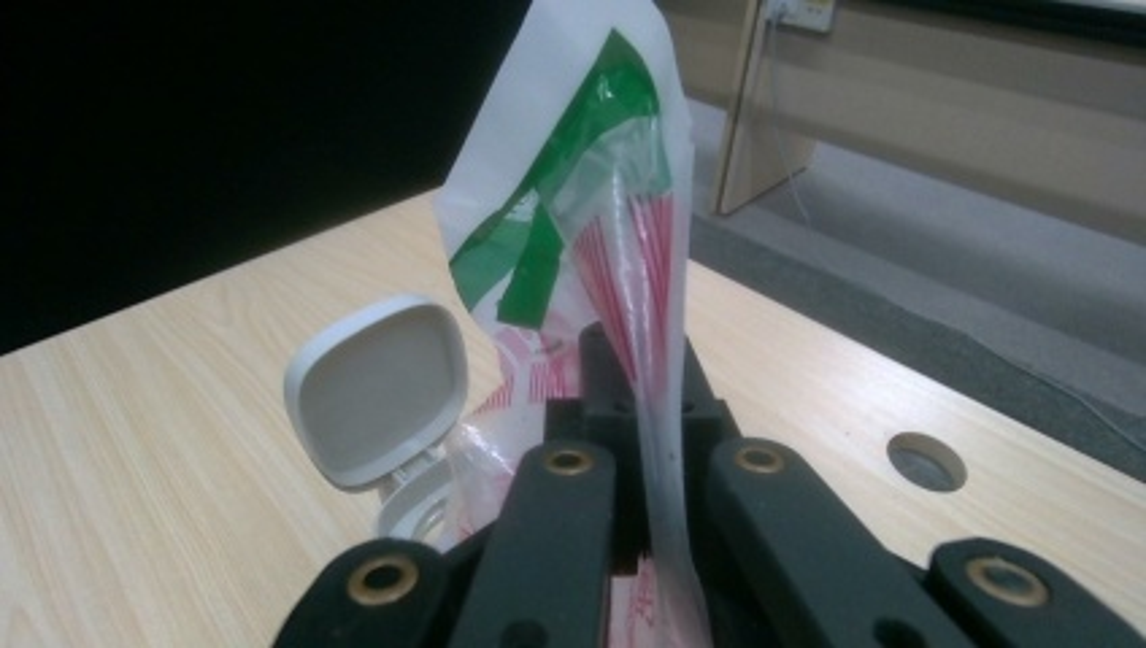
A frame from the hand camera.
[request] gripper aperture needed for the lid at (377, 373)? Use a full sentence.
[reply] A grasp on the lid at (377, 373) requires a jaw opening of about 7.4 centimetres.
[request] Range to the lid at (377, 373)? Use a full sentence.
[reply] The camera sees the lid at (377, 373) at a depth of 23.3 centimetres.
